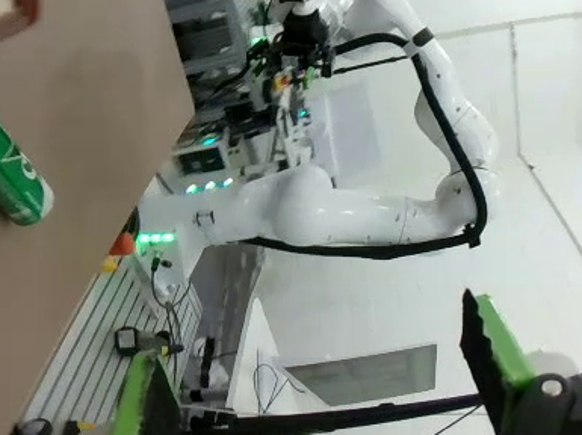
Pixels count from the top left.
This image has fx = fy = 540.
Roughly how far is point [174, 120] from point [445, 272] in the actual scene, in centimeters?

approx 264.6 cm

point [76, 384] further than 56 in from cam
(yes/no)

no

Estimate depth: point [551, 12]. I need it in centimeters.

Approximately 333.6 cm.

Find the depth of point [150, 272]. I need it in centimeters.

Close to 107.1 cm.

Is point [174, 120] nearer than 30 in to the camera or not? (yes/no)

no

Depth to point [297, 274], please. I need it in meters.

It's roughly 3.682 m from the lens.

